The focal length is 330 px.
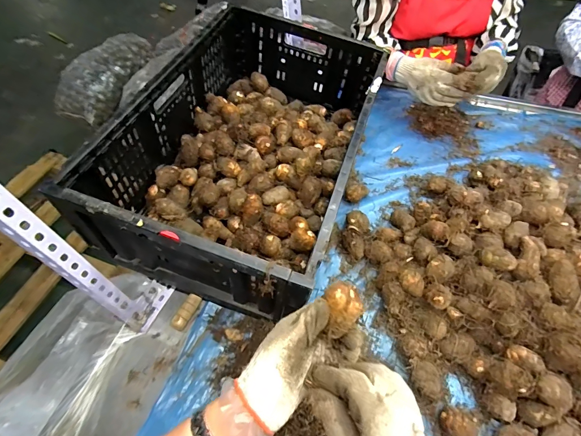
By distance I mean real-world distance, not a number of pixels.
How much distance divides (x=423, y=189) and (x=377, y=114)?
0.288 meters

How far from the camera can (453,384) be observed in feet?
1.802

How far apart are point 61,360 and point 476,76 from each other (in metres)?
1.090

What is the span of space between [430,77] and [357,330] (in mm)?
632

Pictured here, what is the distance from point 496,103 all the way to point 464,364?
74.9 centimetres

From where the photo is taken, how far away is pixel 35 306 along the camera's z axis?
147.7 centimetres

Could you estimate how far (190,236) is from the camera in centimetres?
45.0

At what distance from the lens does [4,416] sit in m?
0.740

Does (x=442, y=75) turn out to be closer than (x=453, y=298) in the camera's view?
No

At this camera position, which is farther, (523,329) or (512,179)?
(512,179)

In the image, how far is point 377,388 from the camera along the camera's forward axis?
0.314 metres

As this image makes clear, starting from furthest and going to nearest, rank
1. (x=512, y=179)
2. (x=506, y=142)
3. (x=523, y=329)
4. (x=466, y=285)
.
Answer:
(x=506, y=142), (x=512, y=179), (x=466, y=285), (x=523, y=329)

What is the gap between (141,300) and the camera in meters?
0.632

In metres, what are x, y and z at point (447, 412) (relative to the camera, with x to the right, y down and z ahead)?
(0.231, 0.283, 0.498)

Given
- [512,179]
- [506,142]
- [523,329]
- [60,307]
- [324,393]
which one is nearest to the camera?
[324,393]

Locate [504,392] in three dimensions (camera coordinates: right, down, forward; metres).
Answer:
(0.308, 0.249, 0.485)

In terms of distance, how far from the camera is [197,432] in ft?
1.055

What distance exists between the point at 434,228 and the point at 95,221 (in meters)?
0.569

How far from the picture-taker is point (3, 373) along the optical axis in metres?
0.762

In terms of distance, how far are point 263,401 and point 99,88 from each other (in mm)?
1936

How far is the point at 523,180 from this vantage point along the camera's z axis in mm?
670

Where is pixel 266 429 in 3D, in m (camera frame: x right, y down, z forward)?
(-0.022, 0.197, 0.325)
